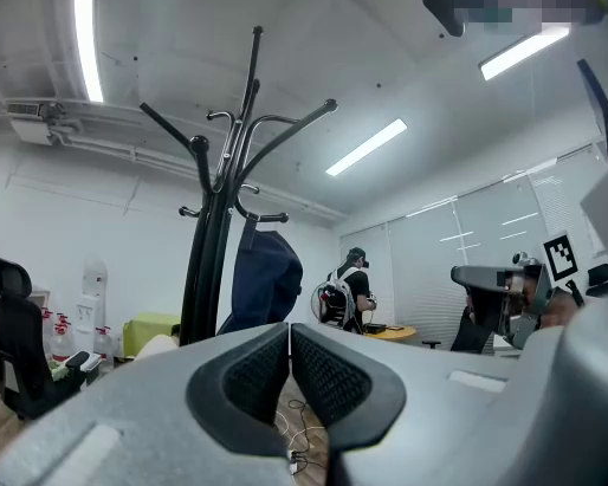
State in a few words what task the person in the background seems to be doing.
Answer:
operating something with a headset on
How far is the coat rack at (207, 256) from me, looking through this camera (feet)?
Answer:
0.8
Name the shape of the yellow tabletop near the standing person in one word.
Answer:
round
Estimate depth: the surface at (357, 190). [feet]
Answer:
12.4
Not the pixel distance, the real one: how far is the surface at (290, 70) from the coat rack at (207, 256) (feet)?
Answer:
9.3
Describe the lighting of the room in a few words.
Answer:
bright, from ceiling strip lights
